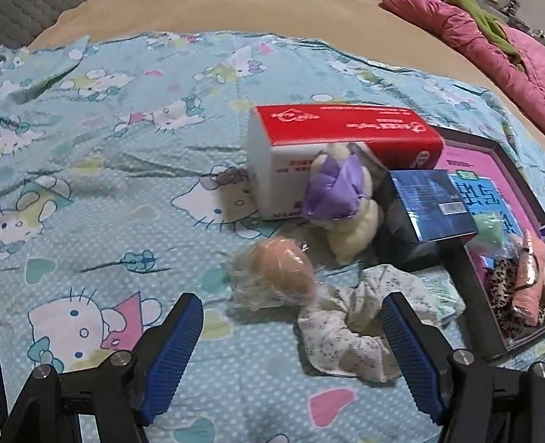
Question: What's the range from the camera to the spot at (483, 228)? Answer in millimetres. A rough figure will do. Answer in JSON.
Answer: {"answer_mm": 238}

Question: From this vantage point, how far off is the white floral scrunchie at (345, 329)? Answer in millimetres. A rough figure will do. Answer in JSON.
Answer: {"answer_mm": 198}

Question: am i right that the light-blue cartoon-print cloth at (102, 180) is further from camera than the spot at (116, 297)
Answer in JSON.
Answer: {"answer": true}

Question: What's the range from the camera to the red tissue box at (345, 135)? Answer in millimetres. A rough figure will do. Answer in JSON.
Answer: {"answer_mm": 235}

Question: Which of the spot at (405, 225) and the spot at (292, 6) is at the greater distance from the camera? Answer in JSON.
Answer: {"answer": "spot at (292, 6)"}

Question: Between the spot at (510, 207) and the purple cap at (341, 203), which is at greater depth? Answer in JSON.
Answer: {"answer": "spot at (510, 207)"}

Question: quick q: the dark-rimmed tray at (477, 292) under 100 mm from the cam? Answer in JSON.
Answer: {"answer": false}

